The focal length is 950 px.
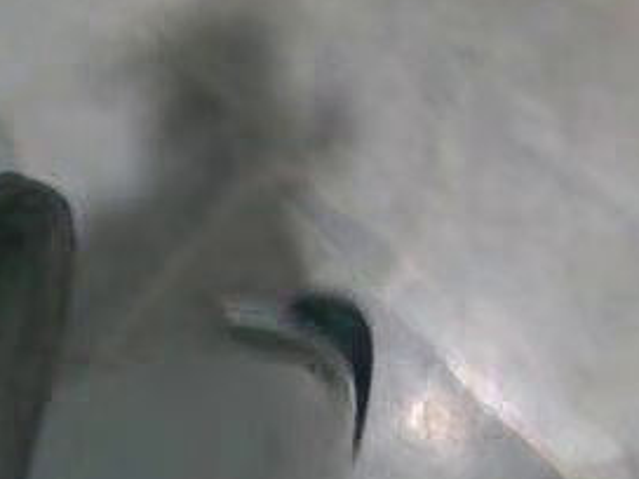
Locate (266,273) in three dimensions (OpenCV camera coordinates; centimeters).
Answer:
(-3.7, 2.3, 65.6)

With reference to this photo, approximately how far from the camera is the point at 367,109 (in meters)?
0.656

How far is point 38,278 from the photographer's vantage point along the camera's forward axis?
0.087 metres

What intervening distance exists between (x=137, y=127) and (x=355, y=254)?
17.6 centimetres

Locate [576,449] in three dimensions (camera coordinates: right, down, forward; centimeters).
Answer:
(17.0, 13.9, 64.3)

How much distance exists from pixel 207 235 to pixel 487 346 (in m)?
0.204

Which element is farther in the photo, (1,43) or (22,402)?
(1,43)

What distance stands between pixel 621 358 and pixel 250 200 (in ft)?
0.889

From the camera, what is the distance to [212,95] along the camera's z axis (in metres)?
0.661

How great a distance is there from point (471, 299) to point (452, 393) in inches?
2.51

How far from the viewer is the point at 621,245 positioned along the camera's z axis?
2.118ft

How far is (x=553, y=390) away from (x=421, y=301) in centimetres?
10.5

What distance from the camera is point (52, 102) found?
0.666 m

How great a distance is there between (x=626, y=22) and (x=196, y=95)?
30.2 cm

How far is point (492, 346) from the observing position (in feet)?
2.127

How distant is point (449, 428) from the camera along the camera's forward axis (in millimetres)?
647

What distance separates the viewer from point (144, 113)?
66.3 centimetres

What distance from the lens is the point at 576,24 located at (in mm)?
650

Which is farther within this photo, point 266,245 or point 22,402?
point 266,245

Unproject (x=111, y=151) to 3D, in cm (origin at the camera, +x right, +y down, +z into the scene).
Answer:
(-14.6, -6.1, 66.4)

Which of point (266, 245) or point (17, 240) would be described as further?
point (266, 245)
